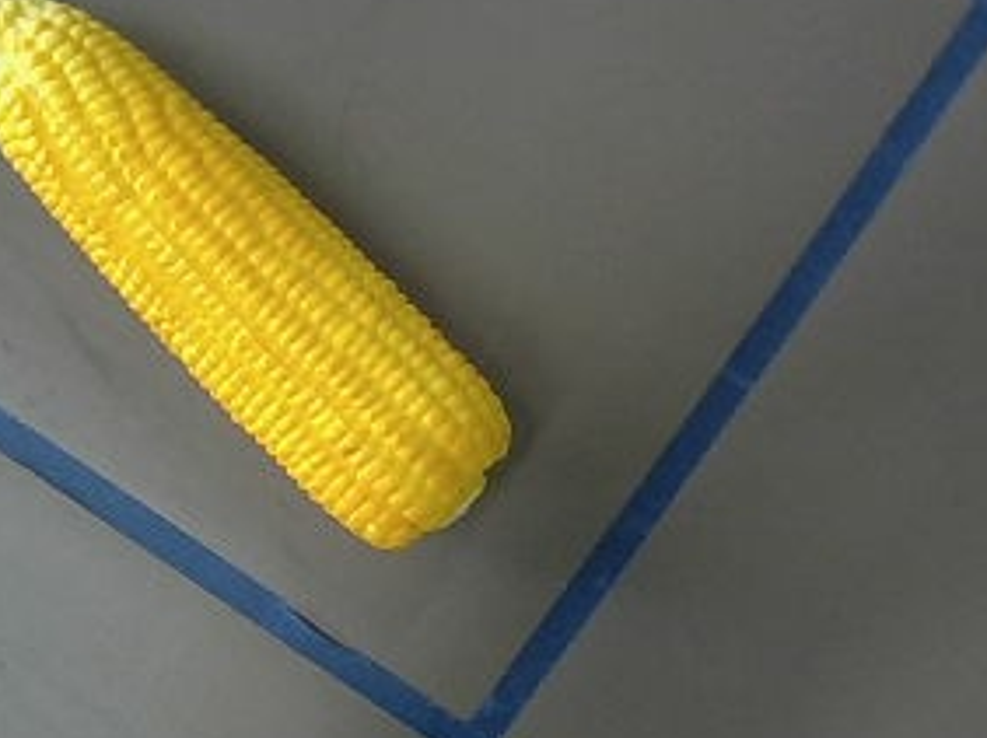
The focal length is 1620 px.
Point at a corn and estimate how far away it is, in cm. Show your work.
Pixel: (274, 309)
Edge pixels: (127, 302), (268, 161)
Span in pixels = sqrt((268 - 127)**2 + (302 - 161)**2) = 199 px
Real span ~ 4.7 cm
Depth = focal length * real span / span in pixels = 1620 * 4.7 / 199 = 38.3 cm
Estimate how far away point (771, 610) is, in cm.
43.0
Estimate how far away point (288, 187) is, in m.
0.389
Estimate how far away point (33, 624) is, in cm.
43.5
